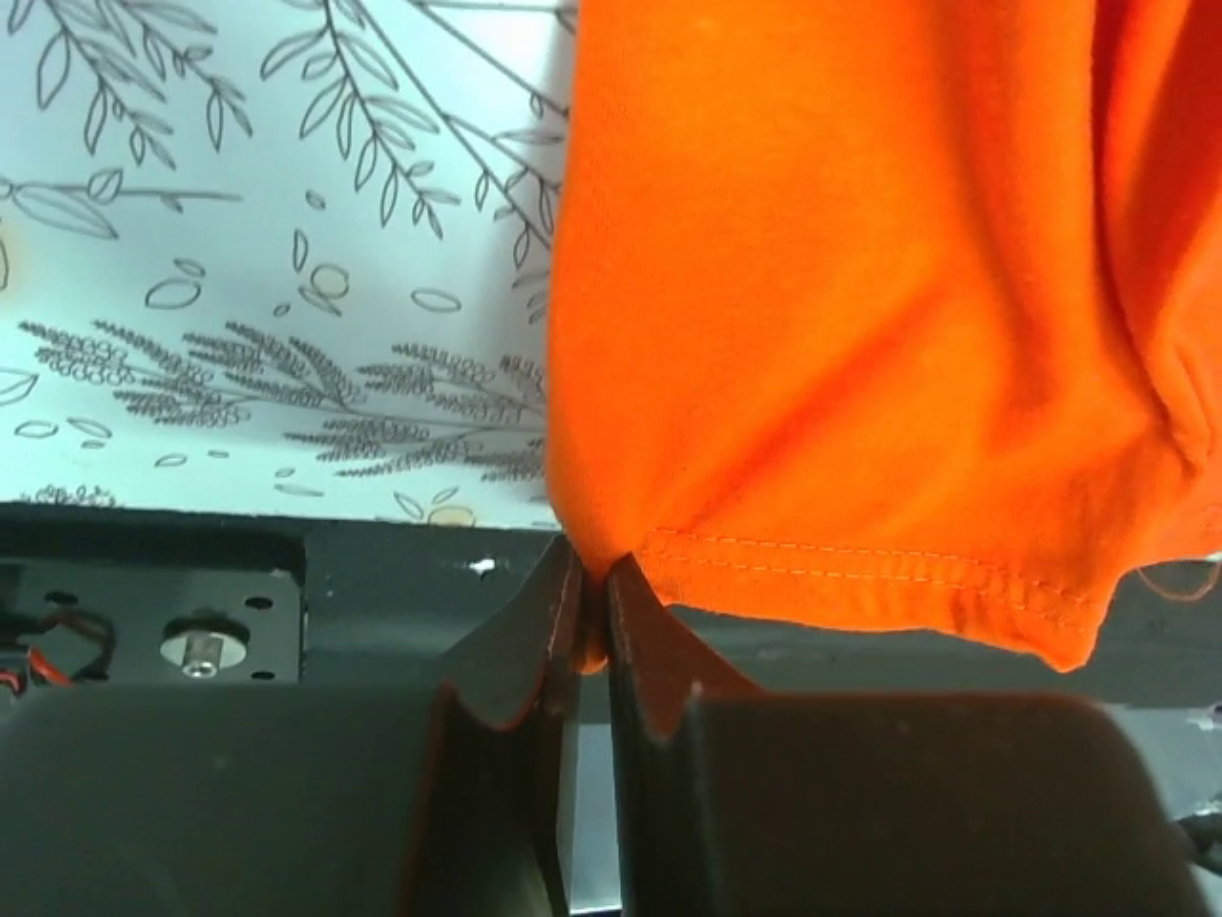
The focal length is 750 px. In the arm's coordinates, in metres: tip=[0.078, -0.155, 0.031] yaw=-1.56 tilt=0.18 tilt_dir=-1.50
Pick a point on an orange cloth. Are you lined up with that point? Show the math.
Orange cloth: pixel (888, 276)
Where the gripper would land: (589, 556)
Gap right in the picture ≈ 0.049 m
Gap up in the picture ≈ 0.056 m
Picture right, in the arm's axes = (cos(yaw), sin(yaw)) = (cos(-1.56), sin(-1.56)) = (0.011, -1.000)
Picture up, in the arm's axes = (-sin(yaw), cos(yaw)) = (1.000, 0.011)
Move = gap right × picture right + gap up × picture up = 0.049 × (0.011, -1.000) + 0.056 × (1.000, 0.011) = (0.057, -0.048) m
New position = tip + move = (0.078, -0.155) + (0.057, -0.048) = (0.135, -0.203) m
Length of the move = √(0.057² + (-0.048)²) = 0.075 m
Lined up (within 0.02 m)? 0.075 ≥ 0.02, so no
